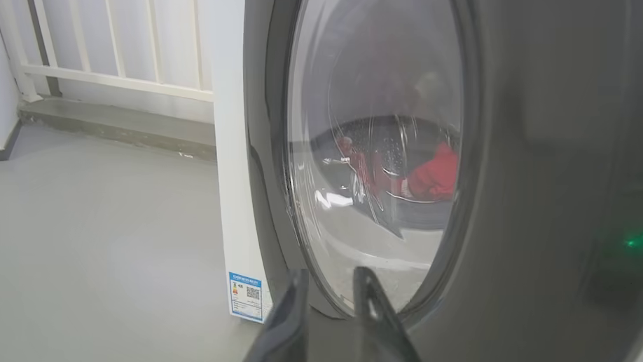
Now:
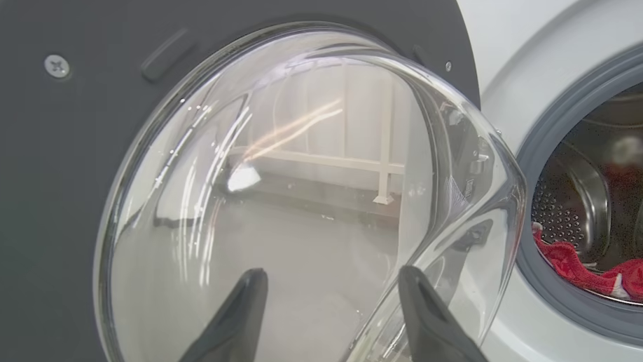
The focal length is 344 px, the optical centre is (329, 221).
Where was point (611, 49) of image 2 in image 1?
out of view
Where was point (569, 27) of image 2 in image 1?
out of view
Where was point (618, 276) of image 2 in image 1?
[406, 180]
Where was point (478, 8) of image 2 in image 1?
out of view
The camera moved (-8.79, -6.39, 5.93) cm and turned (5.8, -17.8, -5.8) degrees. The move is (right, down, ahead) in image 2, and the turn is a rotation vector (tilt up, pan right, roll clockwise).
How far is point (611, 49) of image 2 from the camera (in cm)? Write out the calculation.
Same point in image 1: out of view, so can't triangulate
Estimated depth ≈ 30.5 cm
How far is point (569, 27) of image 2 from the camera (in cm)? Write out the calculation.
Same point in image 1: out of view, so can't triangulate
Estimated depth ≈ 31.2 cm
